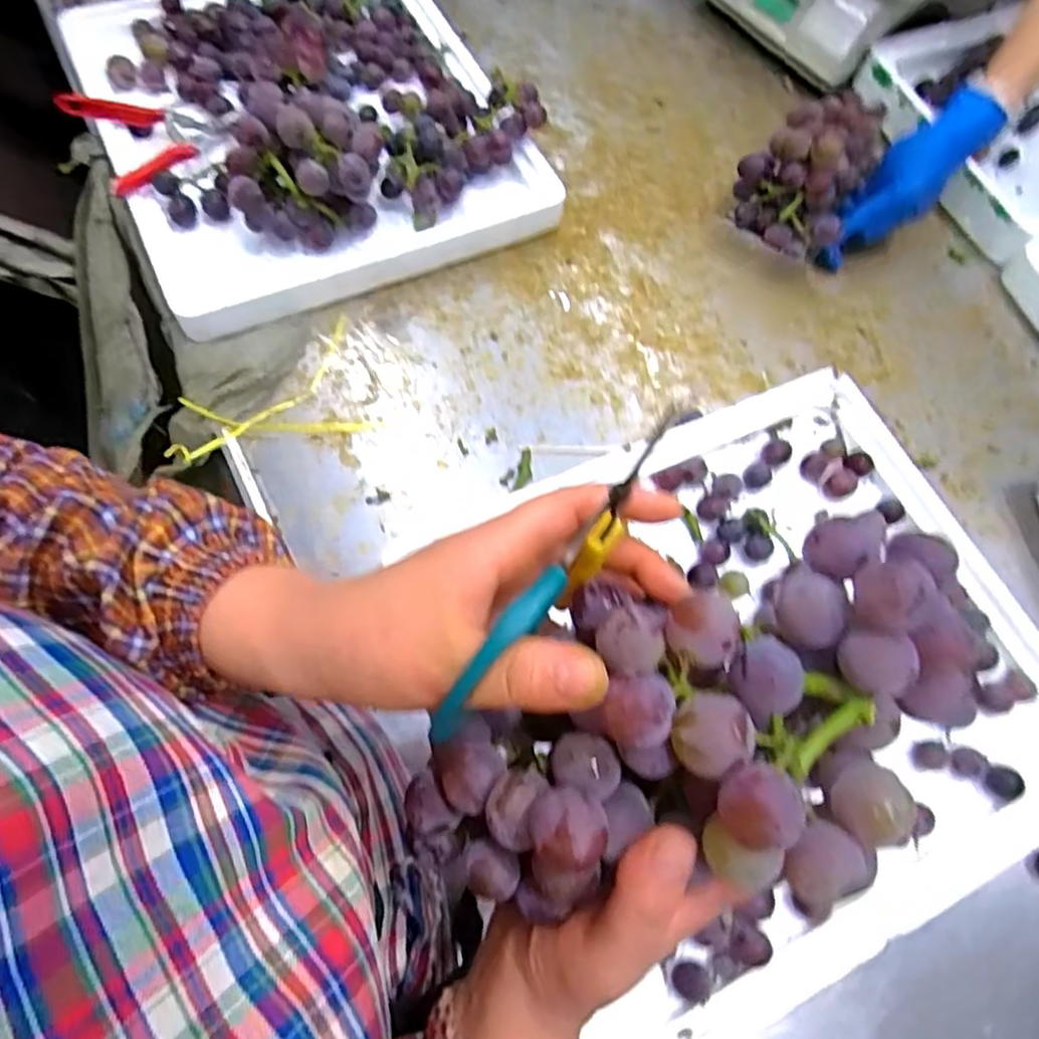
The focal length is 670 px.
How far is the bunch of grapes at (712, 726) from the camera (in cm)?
23.6
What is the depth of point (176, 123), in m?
0.66
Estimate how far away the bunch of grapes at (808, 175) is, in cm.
67.7
